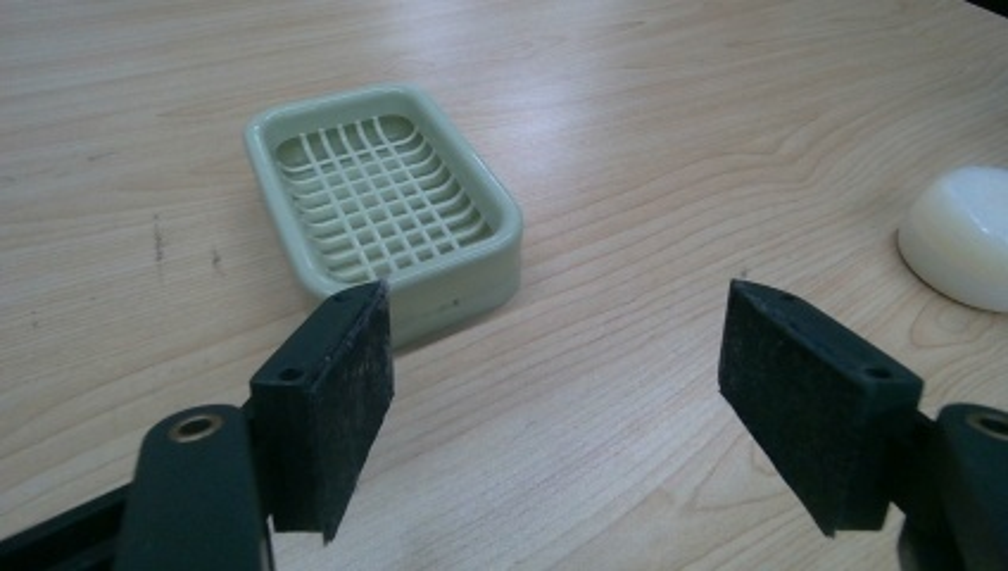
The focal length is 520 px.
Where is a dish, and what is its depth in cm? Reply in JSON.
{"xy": [386, 198], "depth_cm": 22.4}
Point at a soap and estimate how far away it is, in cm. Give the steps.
Location: (959, 239)
Endpoints: (952, 172), (952, 298)
Apparent size = 298 − 172 = 126 px
Physical size ≈ 5.6 cm
Depth = focal length × physical size ÷ apparent size = 520 × 5.6 ÷ 126 = 23.1 cm
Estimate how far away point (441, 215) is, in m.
0.22
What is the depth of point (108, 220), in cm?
22.3
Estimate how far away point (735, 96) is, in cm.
32.6
